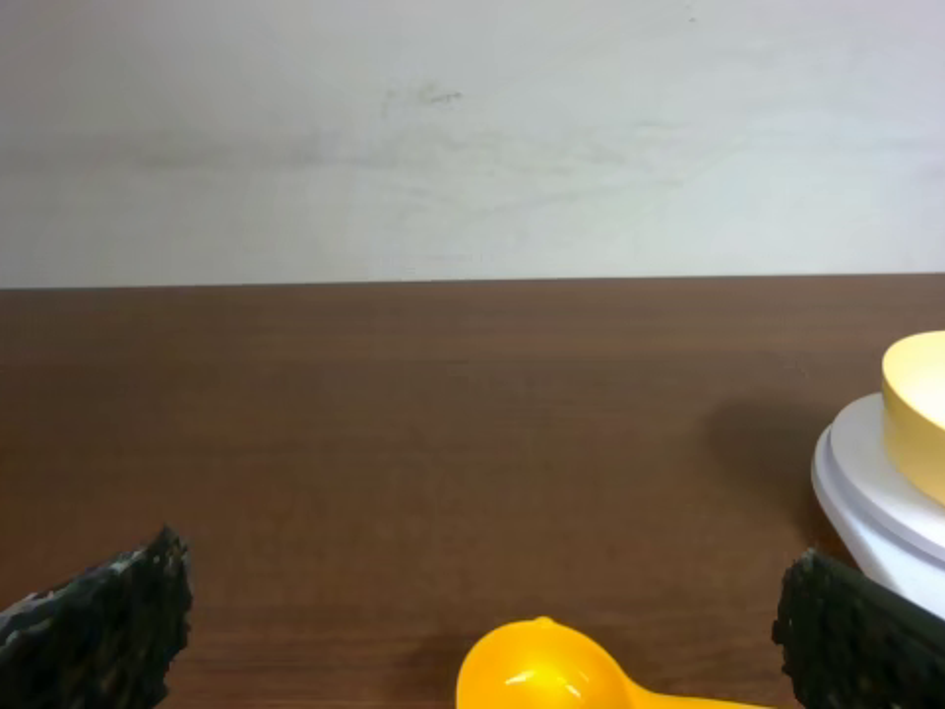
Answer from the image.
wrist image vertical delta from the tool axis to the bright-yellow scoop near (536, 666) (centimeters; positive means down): 14.4
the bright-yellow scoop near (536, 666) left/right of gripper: right
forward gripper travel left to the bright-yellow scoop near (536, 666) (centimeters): 9.7
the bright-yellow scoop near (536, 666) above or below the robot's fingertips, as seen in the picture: below
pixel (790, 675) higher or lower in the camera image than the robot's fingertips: lower
